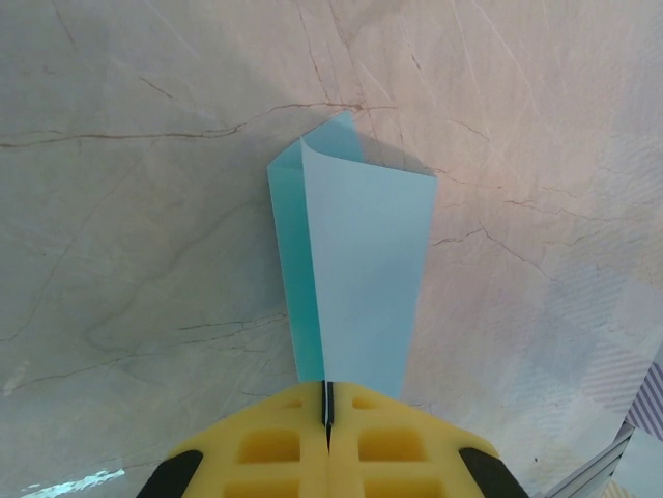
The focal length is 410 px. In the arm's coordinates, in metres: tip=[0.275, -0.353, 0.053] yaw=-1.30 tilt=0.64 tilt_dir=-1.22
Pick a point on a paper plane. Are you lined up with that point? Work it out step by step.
Paper plane: at (357, 271)
Going straight down, the gripper lands at: (257, 334)
Offset right in the image ≈ 0.034 m
Offset up in the image ≈ 0.012 m
Image right, in the arm's axes = (cos(yaw), sin(yaw)) = (cos(-1.30), sin(-1.30)) = (0.267, -0.964)
Image up, in the arm's axes = (-sin(yaw), cos(yaw)) = (0.964, 0.267)
Move = offset right × image right + offset up × image up = 0.034 × (0.267, -0.964) + 0.012 × (0.964, 0.267) = (0.021, -0.030) m
Goal = tip + move = (0.275, -0.353) + (0.021, -0.030) = (0.296, -0.383) m
Length of the move = √(0.021² + (-0.030)²) = 0.037 m
Lined up (within 0.02 m)? 0.037 ≥ 0.02, so no
